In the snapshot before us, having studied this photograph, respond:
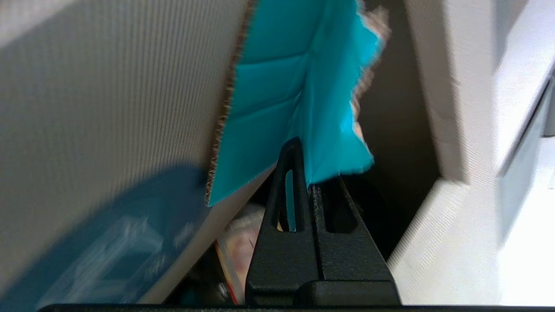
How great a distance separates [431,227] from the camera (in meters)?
0.180

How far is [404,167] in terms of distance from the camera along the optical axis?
30.4 cm

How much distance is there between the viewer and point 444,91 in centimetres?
15.8

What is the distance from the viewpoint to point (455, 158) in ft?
0.581
